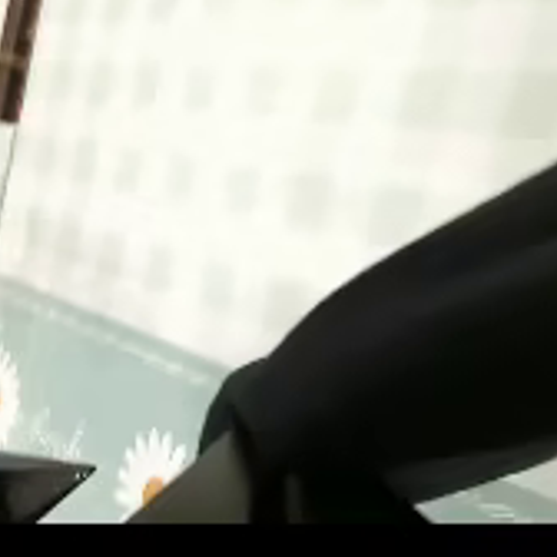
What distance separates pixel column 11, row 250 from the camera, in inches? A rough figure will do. approx. 34 inches
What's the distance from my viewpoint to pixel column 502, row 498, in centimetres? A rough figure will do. approx. 45 centimetres
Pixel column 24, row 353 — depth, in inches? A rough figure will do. approx. 33 inches
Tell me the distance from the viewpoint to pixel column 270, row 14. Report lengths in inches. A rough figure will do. approx. 24 inches
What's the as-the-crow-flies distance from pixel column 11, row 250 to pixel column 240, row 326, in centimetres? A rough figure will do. approx. 39 centimetres
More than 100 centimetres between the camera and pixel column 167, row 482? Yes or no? no
